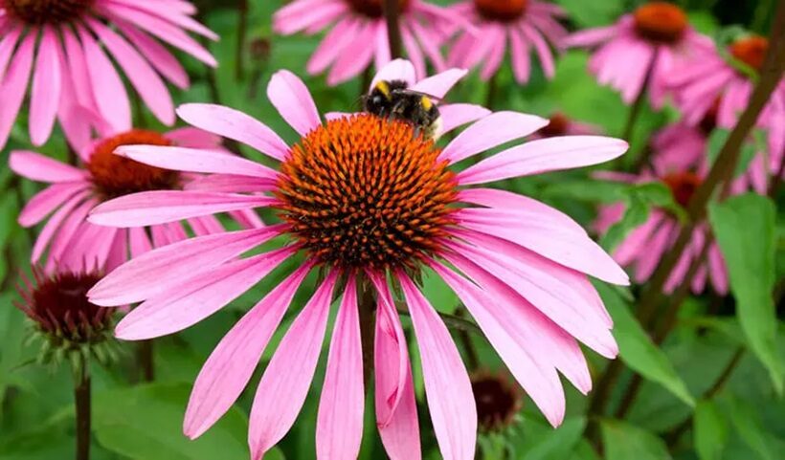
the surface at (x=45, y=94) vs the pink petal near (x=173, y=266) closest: pink petal near (x=173, y=266)
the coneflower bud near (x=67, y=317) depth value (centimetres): 29.5
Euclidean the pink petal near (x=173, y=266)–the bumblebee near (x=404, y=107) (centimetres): 7.5
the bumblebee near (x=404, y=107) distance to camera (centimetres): 31.2
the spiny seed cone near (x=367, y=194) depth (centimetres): 28.7
